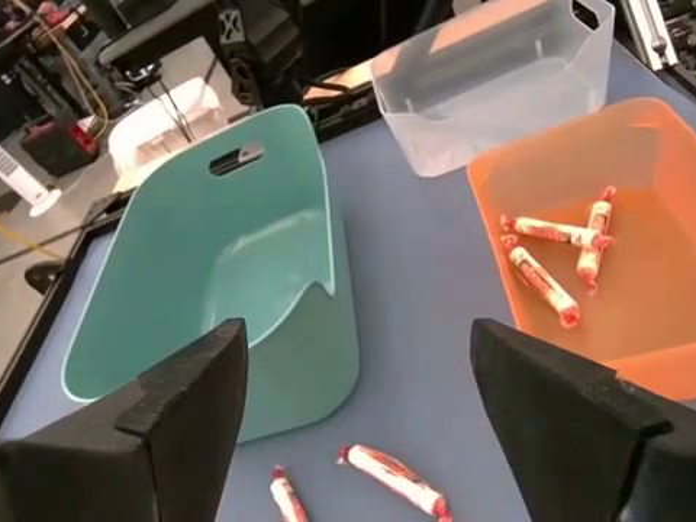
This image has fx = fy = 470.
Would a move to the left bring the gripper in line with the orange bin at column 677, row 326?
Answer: no
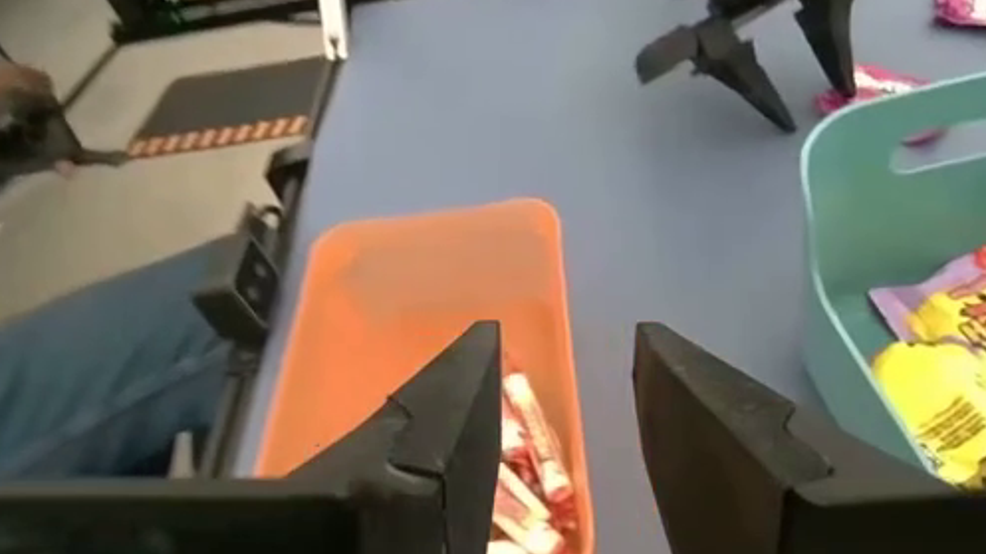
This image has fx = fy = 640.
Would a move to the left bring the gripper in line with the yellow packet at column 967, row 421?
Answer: no
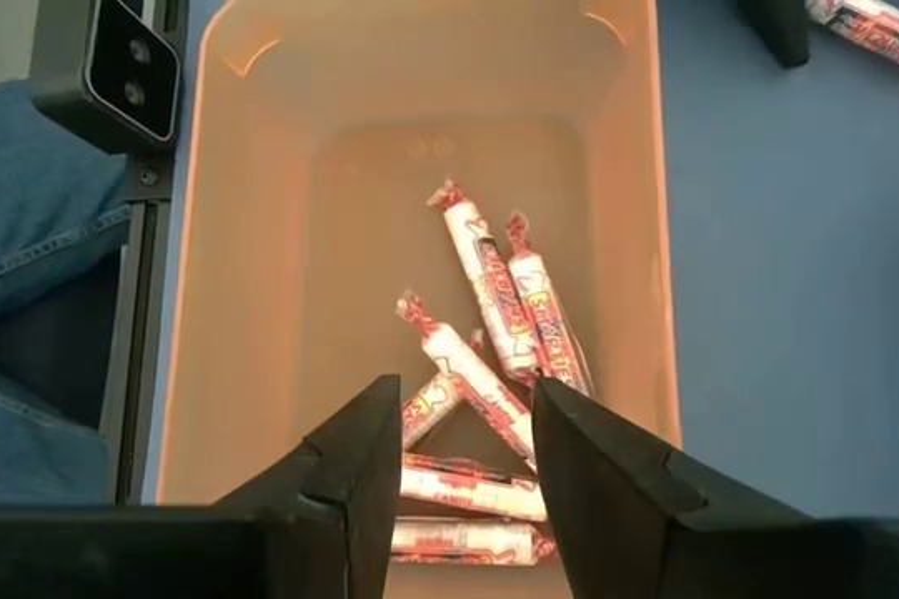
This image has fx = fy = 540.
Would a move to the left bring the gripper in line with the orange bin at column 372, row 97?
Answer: yes
